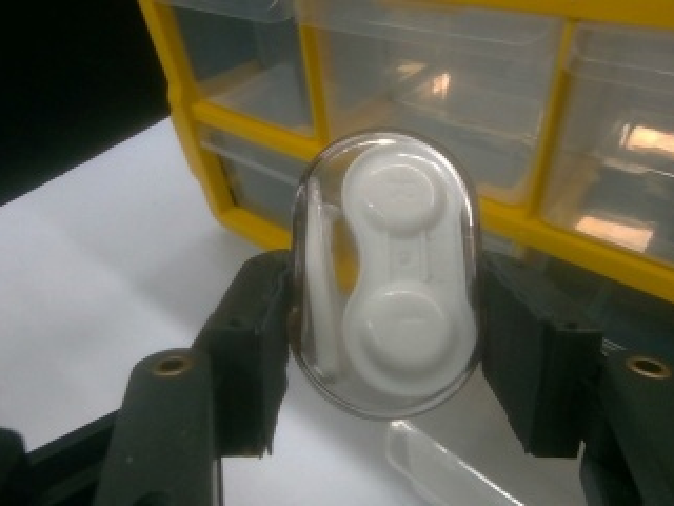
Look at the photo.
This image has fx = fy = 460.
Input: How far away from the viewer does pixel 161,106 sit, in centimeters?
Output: Pixel 161,106 sits about 56.1 cm away.
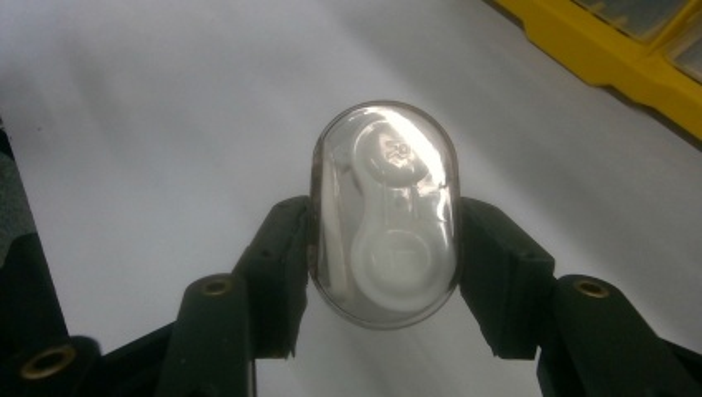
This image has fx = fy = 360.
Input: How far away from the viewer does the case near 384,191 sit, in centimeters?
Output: The case near 384,191 sits about 7.9 cm away.
